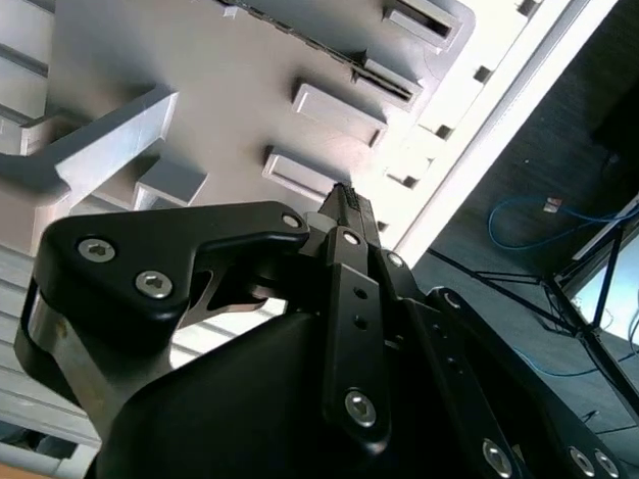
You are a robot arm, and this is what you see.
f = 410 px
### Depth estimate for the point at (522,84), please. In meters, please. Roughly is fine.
About 0.24 meters.

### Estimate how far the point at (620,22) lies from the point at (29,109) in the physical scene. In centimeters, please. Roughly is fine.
About 119 centimeters.

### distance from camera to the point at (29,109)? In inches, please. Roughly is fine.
About 10 inches.

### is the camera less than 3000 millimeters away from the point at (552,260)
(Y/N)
Y.

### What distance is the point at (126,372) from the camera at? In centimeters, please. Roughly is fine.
About 7 centimeters.

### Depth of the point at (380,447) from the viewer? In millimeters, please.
About 62 millimeters.

